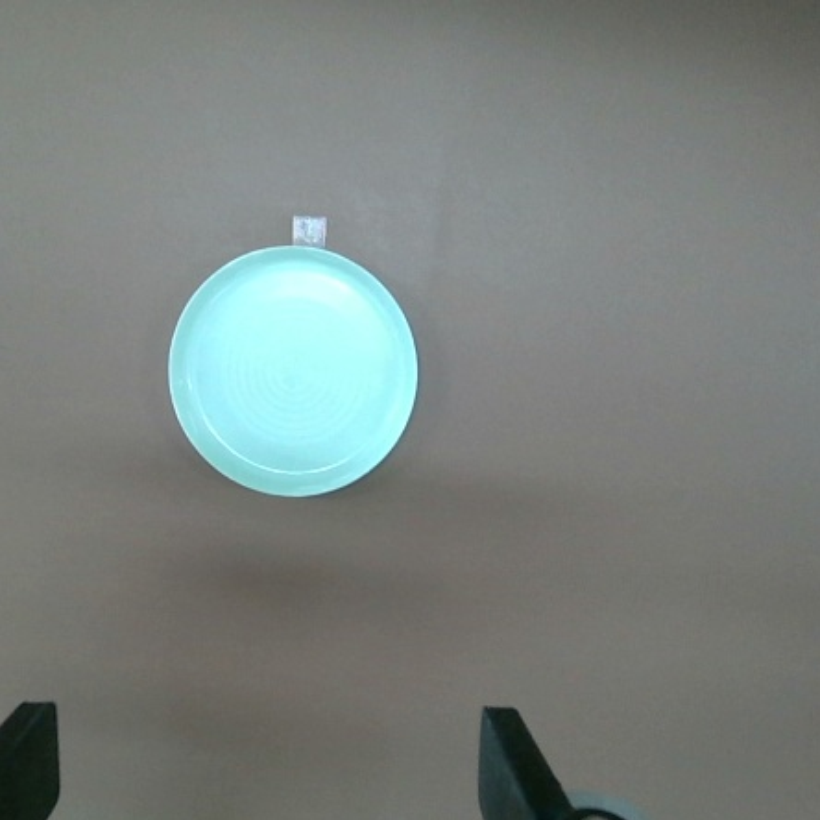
[request] Check the wrist cam and decide if the hand goes up or down to aim at the plate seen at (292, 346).
[reply] up
[request] Along the line the hand is pointing, how far ahead of the fingertips does the plate lie? In millimetres, please. No need to be exact. Number only.
[reply] 388
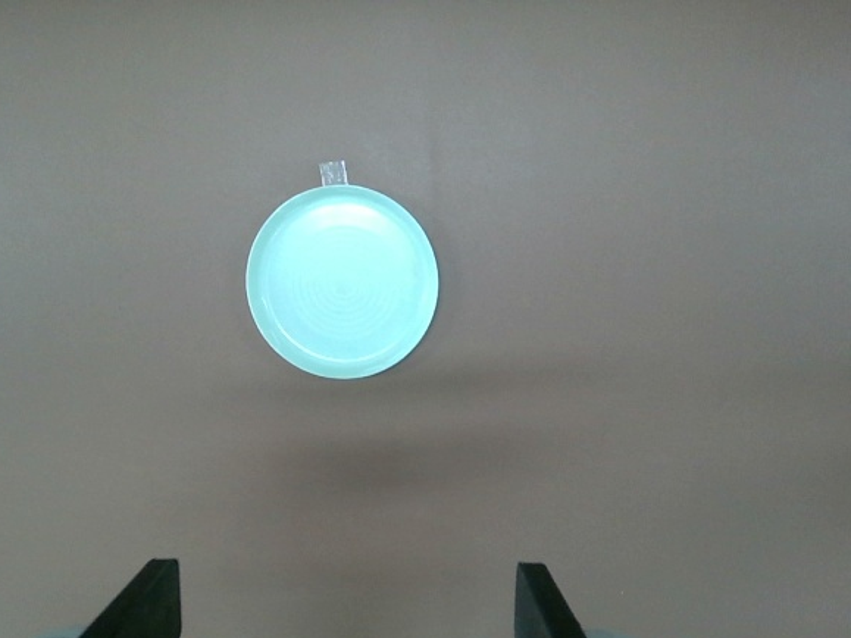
[request] Check the wrist cam and decide if the hand goes up or down to aim at the plate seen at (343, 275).
[reply] up
[request] Along the line the hand is pointing, how far ahead of the fingertips does the plate lie? In millimetres, please. No need to be exact. Number only.
[reply] 406
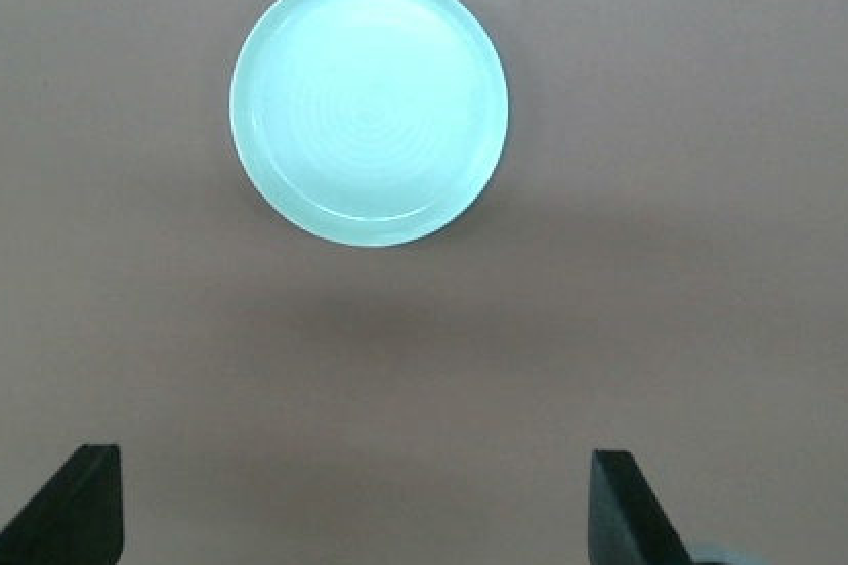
[request] Check the wrist cam and decide if the hand goes up or down to aim at the plate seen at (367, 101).
[reply] up
[request] Along the line the hand is pointing, how far ahead of the fingertips does the plate lie? In millimetres, please. No need to be exact. Number only.
[reply] 383
